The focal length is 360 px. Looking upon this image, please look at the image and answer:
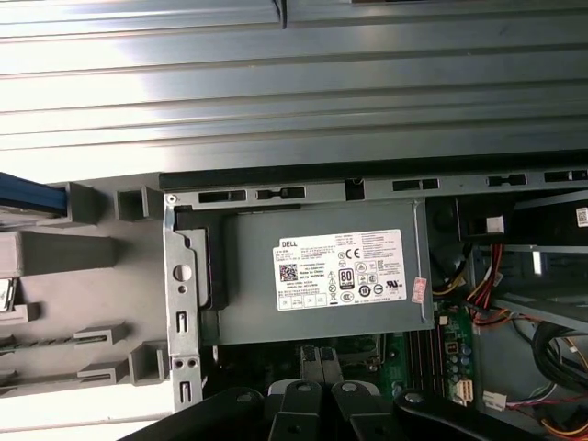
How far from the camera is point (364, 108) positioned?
38.2cm

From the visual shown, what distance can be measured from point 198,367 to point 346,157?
25.8 cm

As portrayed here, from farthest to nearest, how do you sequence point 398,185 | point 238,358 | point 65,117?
point 65,117
point 238,358
point 398,185

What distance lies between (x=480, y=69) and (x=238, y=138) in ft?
0.888

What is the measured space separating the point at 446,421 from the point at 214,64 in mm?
383

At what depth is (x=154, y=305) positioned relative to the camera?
0.362 meters

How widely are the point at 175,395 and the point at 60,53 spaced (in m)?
0.374

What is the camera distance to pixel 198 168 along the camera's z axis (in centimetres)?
37.5

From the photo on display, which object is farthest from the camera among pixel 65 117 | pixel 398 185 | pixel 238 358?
pixel 65 117

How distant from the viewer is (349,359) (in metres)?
0.346

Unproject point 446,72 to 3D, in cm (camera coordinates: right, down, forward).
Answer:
(16.4, -16.5, 38.7)

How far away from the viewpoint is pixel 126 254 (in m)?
0.363

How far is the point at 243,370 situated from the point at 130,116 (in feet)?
0.926

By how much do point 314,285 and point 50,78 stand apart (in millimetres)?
365

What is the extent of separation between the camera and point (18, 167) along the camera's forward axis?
1.218ft

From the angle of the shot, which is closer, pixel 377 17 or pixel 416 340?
pixel 416 340

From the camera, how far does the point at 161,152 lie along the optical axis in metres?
0.375

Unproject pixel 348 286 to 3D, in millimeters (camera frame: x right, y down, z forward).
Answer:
(32, 36, 216)

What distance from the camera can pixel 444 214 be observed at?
0.369 m

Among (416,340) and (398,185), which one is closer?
(398,185)

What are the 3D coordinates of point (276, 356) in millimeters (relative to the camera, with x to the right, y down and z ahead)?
(-17, 126, 347)

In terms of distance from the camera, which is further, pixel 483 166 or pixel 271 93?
pixel 271 93

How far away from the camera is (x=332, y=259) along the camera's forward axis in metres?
0.217
